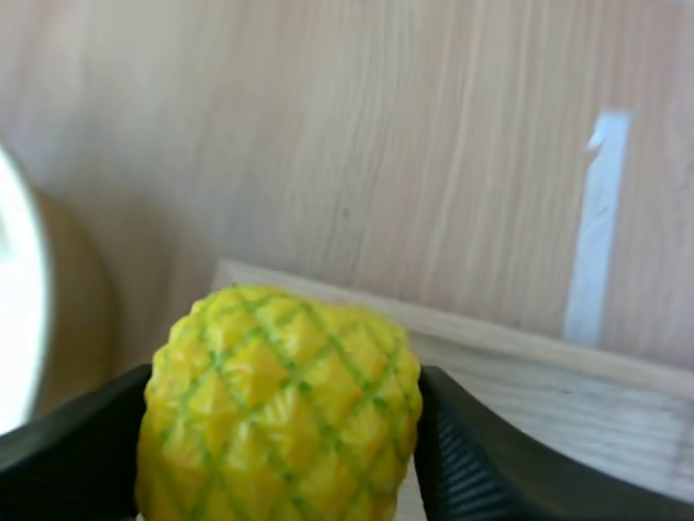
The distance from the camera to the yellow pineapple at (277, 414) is 3.4 inches.
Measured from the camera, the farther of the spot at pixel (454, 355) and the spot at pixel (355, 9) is the spot at pixel (355, 9).
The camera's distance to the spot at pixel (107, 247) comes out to 8.9 inches.
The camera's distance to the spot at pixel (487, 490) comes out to 2.8 inches.
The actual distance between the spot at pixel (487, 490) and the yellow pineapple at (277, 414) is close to 1.4 inches.
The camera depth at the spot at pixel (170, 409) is 3.6 inches.
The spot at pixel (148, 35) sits 9.7 inches from the camera.
